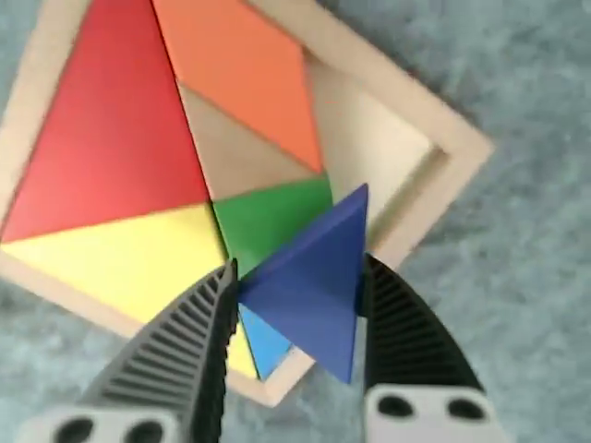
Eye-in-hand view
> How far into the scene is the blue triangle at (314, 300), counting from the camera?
119 millimetres.
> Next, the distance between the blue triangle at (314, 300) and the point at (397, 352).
34 millimetres.
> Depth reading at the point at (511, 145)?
131 millimetres.
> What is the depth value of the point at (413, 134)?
126 millimetres.
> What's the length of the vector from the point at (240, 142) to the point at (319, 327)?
59 millimetres.
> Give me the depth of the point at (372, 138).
126 millimetres.
